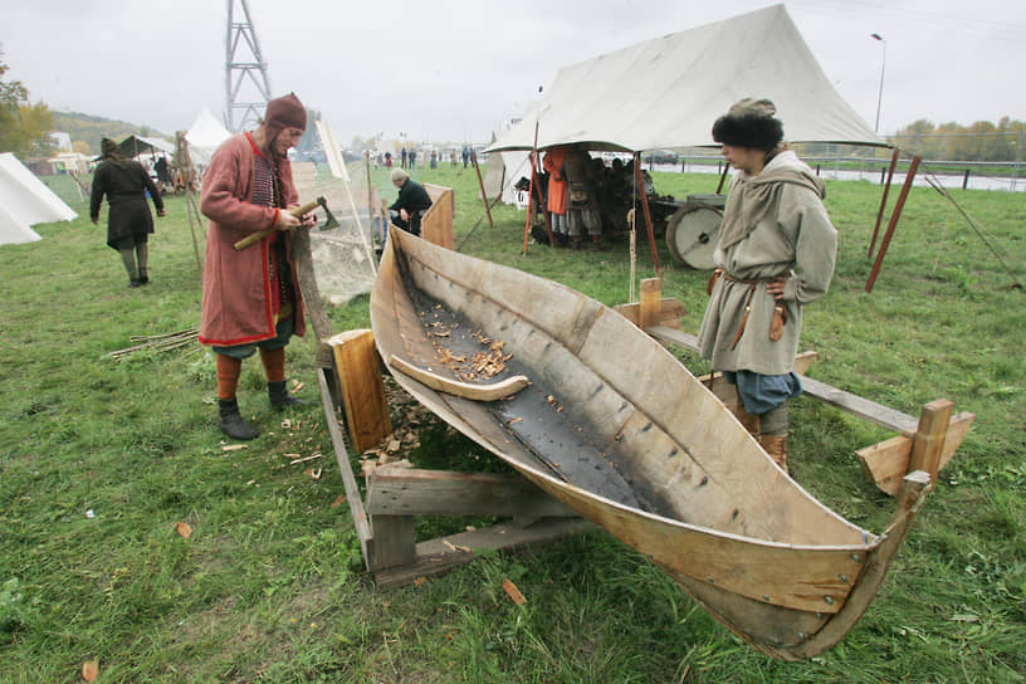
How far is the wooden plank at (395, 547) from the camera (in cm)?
208.2
